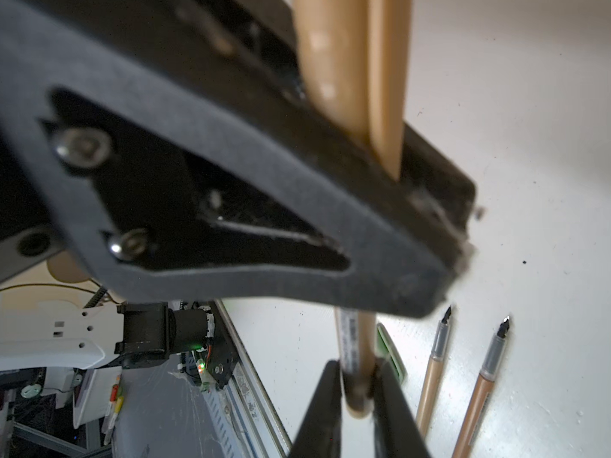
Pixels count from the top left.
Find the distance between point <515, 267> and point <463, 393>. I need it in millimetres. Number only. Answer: 106
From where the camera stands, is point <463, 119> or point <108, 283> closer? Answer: point <108, 283>
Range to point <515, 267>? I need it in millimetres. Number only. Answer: 202
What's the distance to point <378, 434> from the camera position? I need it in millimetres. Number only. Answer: 74
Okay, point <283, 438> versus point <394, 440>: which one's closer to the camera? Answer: point <394, 440>
